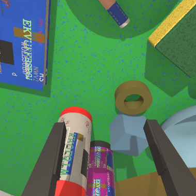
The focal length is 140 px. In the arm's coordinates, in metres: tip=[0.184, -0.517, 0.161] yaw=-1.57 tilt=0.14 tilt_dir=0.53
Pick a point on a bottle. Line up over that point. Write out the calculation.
Bottle: at (74, 157)
Where the gripper would land: (104, 66)
Gap right in the image ≈ -0.038 m
Gap up in the image ≈ -0.090 m
Image right, in the arm's axes = (cos(yaw), sin(yaw)) = (cos(-1.57), sin(-1.57)) = (0.001, -1.000)
Image up, in the arm's axes = (-sin(yaw), cos(yaw)) = (1.000, 0.001)
Move = gap right × image right + gap up × image up = -0.038 × (0.001, -1.000) + (-0.090) × (1.000, 0.001) = (-0.090, 0.038) m
Goal = tip + move = (0.184, -0.517) + (-0.090, 0.038) = (0.094, -0.479) m
Length of the move = √((-0.090)² + 0.038²) = 0.098 m
Lined up already (within 0.02 m)? 0.098 ≥ 0.02, so no
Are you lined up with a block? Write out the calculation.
Block: at (128, 134)
Where the gripper would land: (104, 66)
Gap right in the image ≈ 0.040 m
Gap up in the image ≈ -0.093 m
Image right, in the arm's axes = (cos(yaw), sin(yaw)) = (cos(-1.57), sin(-1.57)) = (0.001, -1.000)
Image up, in the arm's axes = (-sin(yaw), cos(yaw)) = (1.000, 0.001)
Move = gap right × image right + gap up × image up = 0.040 × (0.001, -1.000) + (-0.093) × (1.000, 0.001) = (-0.093, -0.040) m
Goal = tip + move = (0.184, -0.517) + (-0.093, -0.040) = (0.091, -0.557) m
Length of the move = √((-0.093)² + (-0.040)²) = 0.101 m
Lined up (within 0.02 m)? 0.101 ≥ 0.02, so no
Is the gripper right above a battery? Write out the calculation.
Battery: at (111, 6)
Where the gripper would land: (104, 66)
Gap right in the image ≈ 0.006 m
Gap up in the image ≈ 0.084 m
Image right, in the arm's axes = (cos(yaw), sin(yaw)) = (cos(-1.57), sin(-1.57)) = (0.001, -1.000)
Image up, in the arm's axes = (-sin(yaw), cos(yaw)) = (1.000, 0.001)
Move = gap right × image right + gap up × image up = 0.006 × (0.001, -1.000) + 0.084 × (1.000, 0.001) = (0.084, -0.006) m
Goal = tip + move = (0.184, -0.517) + (0.084, -0.006) = (0.268, -0.523) m
Length of the move = √(0.084² + (-0.006)²) = 0.084 m
Lined up (within 0.02 m)? 0.084 ≥ 0.02, so no
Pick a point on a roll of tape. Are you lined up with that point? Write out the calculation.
Roll of tape: at (136, 104)
Where the gripper would land: (104, 66)
Gap right in the image ≈ 0.057 m
Gap up in the image ≈ -0.067 m
Image right, in the arm's axes = (cos(yaw), sin(yaw)) = (cos(-1.57), sin(-1.57)) = (0.001, -1.000)
Image up, in the arm's axes = (-sin(yaw), cos(yaw)) = (1.000, 0.001)
Move = gap right × image right + gap up × image up = 0.057 × (0.001, -1.000) + (-0.067) × (1.000, 0.001) = (-0.067, -0.057) m
Goal = tip + move = (0.184, -0.517) + (-0.067, -0.057) = (0.117, -0.574) m
Length of the move = √((-0.067)² + (-0.057)²) = 0.088 m
Lined up (within 0.02 m)? 0.088 ≥ 0.02, so no
